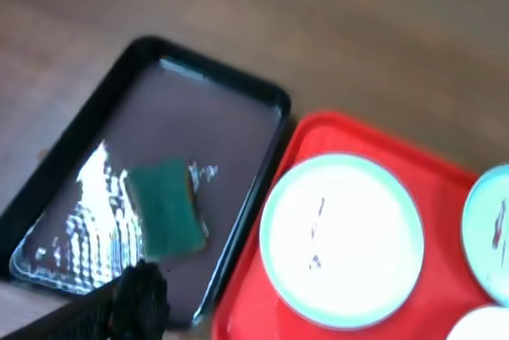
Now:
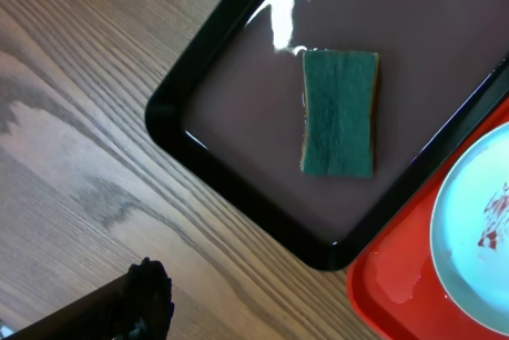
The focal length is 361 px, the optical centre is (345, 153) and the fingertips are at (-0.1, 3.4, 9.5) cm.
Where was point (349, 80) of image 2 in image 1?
[167, 180]
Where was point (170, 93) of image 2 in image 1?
[4, 230]
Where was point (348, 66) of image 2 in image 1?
[163, 171]
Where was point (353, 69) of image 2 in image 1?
[167, 172]
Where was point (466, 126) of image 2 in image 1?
[261, 188]
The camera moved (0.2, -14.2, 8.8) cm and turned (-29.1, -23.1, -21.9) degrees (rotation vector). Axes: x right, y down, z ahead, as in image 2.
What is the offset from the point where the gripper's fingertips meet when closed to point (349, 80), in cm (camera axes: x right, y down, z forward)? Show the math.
Match in image 1: (167, 180)
Lens distortion: small
Corrected for the turn = (167, 180) rotated by (29.1, 23.1, 21.9) degrees = (352, -50)
Shift in y = -50 - 80 = -130 px
Pixels from centre = -50 - 153 = -203 px
Depth = (focal length * move down - pixels from centre * move ahead) / shift = (361 * (-14.2) - (-203) * 8.8) / (-130) = (-5126.2 - (-1786.4)) / (-130) = -3339.8 / (-130) = 25.7 cm
Right of the camera = (x - centre x) * depth / focal length = (349 - 345) * 25.7 / 361 = 0.3 cm
Down from the camera = (y - centre y) * depth / focal length = (80 - 153) * 25.7 / 361 = -5.2 cm
From the fingertips = (right, down, depth) - fingertips = (0.3, -5.2, 25.7) - (-0.1, 3.4, 9.5) = (0.4, -8.6, 16.2) cm
Is that point where the fingertips would close? no
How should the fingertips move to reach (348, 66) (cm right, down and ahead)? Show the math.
Match in image 1: (163, 171)
Lens distortion: small
Corrected for the turn = (163, 171) rotated by (29.1, 23.1, 21.9) degrees = (351, -61)
Shift in y = -61 - 66 = -127 px
Pixels from centre = -61 - 153 = -214 px
Depth = (focal length * move down - pixels from centre * move ahead) / shift = (361 * (-14.2) - (-214) * 8.8) / (-127) = (-5126.2 - (-1883.2)) / (-127) = -3243 / (-127) = 25.5 cm
Right of the camera = (x - centre x) * depth / focal length = (348 - 345) * 25.5 / 361 = 0.2 cm
Down from the camera = (y - centre y) * depth / focal length = (66 - 153) * 25.5 / 361 = -6.1 cm
From the fingertips = (right, down, depth) - fingertips = (0.2, -6.1, 25.5) - (-0.1, 3.4, 9.5) = (0.3, -9.5, 16.0) cm
Is that point where the fingertips would close? no
